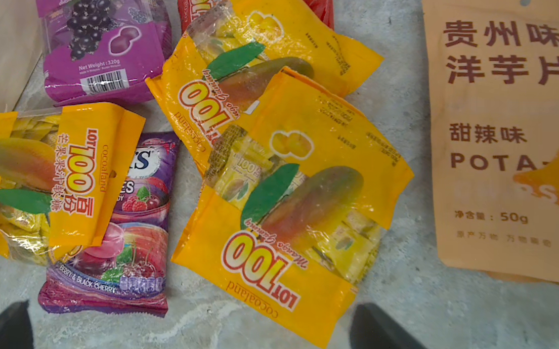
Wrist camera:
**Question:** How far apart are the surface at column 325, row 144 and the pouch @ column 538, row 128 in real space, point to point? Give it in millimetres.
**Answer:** ~177 millimetres.

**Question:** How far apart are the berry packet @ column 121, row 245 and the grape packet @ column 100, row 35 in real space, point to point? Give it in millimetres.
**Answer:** ~205 millimetres.

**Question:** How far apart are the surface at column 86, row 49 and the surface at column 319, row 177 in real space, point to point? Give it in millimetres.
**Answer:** ~262 millimetres.

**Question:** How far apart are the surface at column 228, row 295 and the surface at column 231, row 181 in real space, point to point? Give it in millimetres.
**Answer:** ~116 millimetres.

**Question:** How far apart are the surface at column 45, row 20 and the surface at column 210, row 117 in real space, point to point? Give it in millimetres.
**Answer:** ~230 millimetres.

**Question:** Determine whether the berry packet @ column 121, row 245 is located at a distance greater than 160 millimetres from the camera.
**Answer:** Yes.

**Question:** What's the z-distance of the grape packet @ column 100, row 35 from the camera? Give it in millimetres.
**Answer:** ~318 millimetres.

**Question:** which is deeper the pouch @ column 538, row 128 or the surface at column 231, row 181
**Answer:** The pouch @ column 538, row 128.

